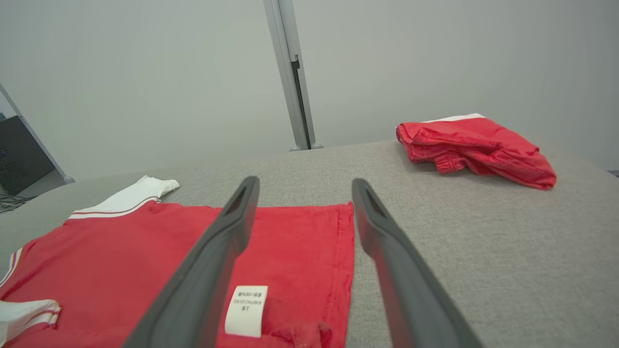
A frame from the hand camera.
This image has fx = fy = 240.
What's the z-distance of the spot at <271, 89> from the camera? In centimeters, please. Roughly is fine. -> 68 cm from the camera.
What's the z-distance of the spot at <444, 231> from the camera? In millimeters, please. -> It's about 222 mm away.
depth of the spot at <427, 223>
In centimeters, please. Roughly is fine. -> Somewhere near 23 cm.
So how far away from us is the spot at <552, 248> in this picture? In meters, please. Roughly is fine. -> The spot at <552, 248> sits about 0.19 m away.
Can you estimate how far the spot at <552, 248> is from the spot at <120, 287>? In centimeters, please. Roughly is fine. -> Straight line: 40 cm.
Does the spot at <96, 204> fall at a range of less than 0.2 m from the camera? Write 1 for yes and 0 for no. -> 0
